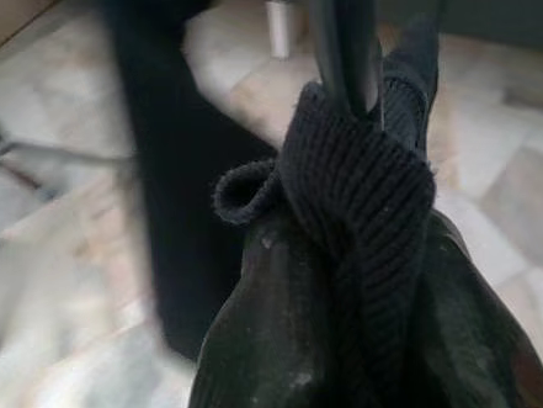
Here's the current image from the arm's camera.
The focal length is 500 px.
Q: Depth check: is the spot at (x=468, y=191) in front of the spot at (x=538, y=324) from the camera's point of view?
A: no
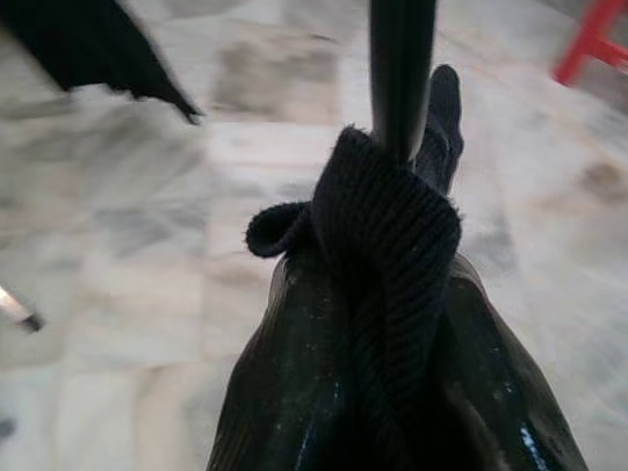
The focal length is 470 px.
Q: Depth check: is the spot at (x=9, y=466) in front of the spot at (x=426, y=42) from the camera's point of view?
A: no
